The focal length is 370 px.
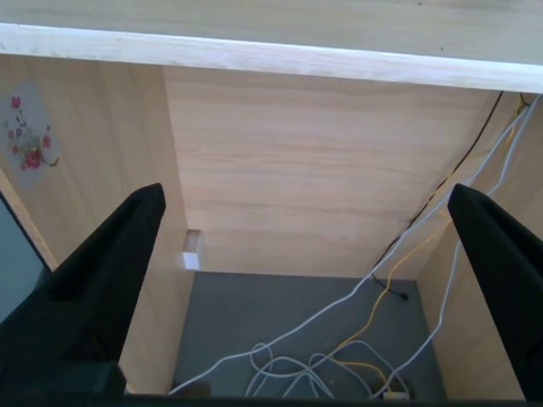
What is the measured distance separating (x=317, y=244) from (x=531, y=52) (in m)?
0.868

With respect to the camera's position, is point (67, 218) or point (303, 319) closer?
point (67, 218)

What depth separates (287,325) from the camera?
1.074 m

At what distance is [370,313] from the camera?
3.645ft

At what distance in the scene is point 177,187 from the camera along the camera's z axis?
2.876 ft

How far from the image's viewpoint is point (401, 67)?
24.6 centimetres

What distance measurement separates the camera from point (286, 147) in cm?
83.7

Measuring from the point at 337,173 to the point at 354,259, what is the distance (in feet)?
1.165

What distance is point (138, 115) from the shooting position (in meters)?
0.607

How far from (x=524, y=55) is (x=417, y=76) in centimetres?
6.9

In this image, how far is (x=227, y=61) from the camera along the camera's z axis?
0.250 m

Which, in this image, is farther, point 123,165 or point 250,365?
point 250,365

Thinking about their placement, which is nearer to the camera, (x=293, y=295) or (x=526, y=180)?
(x=526, y=180)

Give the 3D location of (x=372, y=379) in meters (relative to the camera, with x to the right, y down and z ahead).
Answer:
(0.274, 0.480, 1.006)

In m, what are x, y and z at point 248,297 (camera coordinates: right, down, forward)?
(-0.070, 0.284, 1.115)

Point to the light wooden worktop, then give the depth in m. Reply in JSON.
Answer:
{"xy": [259, 51], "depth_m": 0.239}

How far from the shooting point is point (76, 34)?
0.770ft

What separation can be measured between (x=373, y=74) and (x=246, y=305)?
0.944m
